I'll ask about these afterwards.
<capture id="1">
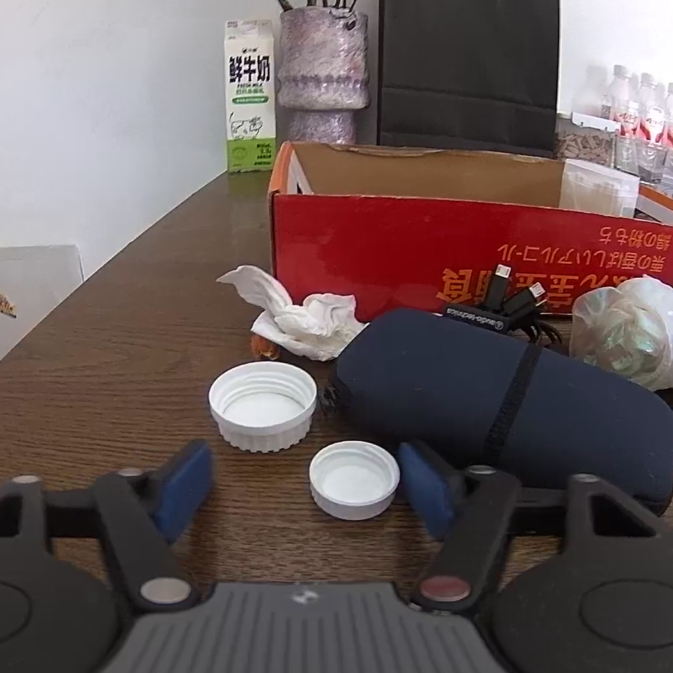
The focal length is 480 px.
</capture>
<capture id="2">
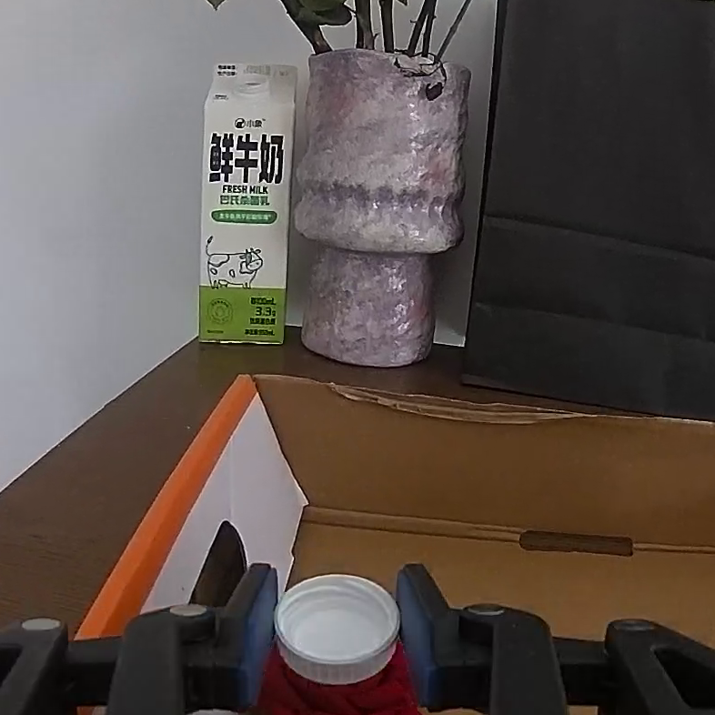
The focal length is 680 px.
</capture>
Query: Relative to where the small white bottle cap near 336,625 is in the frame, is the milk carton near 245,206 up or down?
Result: Up
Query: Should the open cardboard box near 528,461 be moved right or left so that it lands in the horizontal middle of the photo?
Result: Left
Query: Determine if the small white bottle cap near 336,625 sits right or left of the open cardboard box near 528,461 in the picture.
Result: Left
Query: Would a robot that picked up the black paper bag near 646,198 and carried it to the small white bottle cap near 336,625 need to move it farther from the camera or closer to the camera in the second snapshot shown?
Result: Closer
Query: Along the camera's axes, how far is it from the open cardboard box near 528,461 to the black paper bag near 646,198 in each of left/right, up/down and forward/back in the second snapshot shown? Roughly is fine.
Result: Right 0.14 meters, up 0.18 meters and forward 0.14 meters
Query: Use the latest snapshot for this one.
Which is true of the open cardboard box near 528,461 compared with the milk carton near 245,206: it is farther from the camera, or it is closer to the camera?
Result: Closer
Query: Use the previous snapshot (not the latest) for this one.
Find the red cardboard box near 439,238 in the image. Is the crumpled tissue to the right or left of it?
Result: Left
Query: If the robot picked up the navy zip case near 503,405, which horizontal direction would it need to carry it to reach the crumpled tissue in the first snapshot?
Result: Left
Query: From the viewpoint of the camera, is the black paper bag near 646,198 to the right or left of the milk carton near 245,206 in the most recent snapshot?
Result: Right
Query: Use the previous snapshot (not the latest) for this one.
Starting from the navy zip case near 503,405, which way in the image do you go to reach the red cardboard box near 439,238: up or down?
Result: Up
